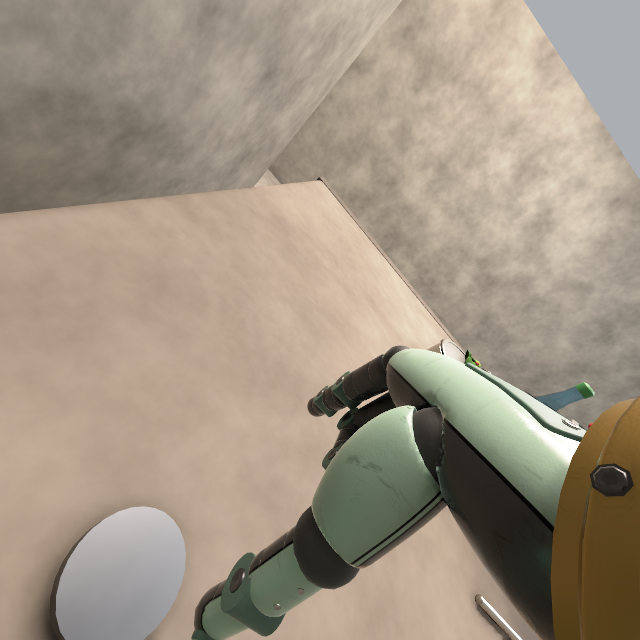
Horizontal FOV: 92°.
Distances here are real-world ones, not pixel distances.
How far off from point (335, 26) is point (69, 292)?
1641 mm

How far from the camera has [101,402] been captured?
0.23 m

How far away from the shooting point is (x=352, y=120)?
8.234ft

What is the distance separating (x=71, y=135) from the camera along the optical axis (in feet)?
2.79

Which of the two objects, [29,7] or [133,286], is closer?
[133,286]

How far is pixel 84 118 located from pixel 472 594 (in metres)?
1.31

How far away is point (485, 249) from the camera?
2.61m

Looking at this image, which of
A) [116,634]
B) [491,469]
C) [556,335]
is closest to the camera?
[491,469]

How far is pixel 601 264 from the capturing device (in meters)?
2.41

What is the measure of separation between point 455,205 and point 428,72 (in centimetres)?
95.9

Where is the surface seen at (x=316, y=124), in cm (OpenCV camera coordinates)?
(-2.9, -164.0, 260.1)

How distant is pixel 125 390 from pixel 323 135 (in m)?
2.88

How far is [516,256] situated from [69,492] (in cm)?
302.8

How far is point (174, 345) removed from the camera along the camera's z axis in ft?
0.98

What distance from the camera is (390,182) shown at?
261.5cm

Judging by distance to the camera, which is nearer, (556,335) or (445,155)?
(445,155)

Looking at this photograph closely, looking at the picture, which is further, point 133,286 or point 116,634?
point 133,286

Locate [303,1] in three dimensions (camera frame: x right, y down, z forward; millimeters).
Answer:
(-57, -1093, 1064)

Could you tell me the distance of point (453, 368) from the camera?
0.283 feet

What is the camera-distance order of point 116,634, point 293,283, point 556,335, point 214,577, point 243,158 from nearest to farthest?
point 116,634 < point 214,577 < point 293,283 < point 243,158 < point 556,335

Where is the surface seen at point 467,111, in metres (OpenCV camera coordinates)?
(1.078, -1.523, 2.266)

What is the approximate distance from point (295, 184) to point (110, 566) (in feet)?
2.60

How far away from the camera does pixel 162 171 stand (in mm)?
1274
